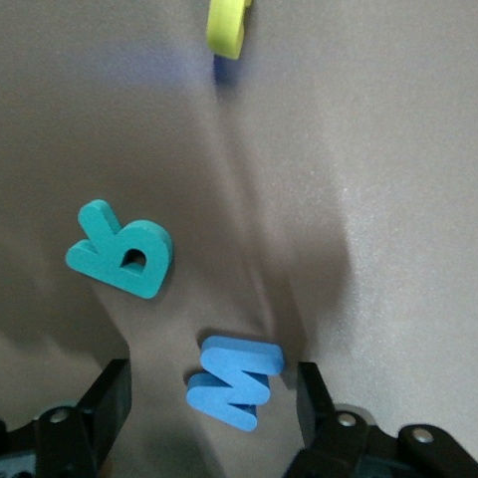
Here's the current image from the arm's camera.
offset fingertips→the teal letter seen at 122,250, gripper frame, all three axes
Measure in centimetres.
Shift 2.9 centimeters left, 6.2 centimeters up and 2.7 centimeters back.
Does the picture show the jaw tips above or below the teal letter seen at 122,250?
The jaw tips appear below the teal letter seen at 122,250 in the picture.
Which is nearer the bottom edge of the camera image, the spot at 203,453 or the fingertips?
The spot at 203,453 is closer to the bottom edge than the fingertips.
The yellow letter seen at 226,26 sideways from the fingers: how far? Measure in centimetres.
Roughly 0.8 centimeters right.
